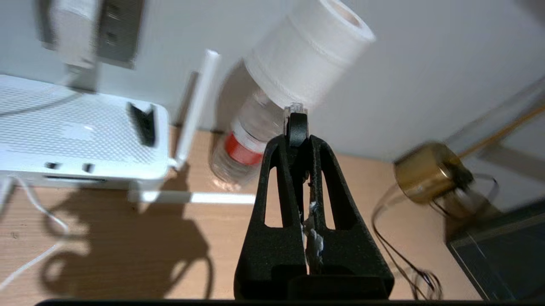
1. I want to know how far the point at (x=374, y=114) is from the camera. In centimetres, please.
49 cm
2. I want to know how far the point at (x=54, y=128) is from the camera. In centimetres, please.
31 cm
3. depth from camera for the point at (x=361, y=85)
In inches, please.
16 in
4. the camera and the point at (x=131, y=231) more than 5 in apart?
yes
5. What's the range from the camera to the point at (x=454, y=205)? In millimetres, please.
689 mm
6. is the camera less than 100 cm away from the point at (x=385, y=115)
yes
